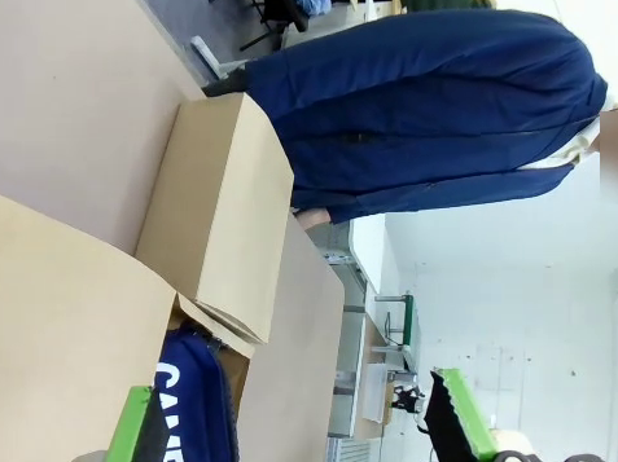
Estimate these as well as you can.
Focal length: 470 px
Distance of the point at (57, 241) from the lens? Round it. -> Looks like 0.28 metres.
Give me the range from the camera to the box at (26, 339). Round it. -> 0.25 metres from the camera.
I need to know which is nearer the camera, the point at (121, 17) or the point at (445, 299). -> The point at (121, 17), by the look of it.
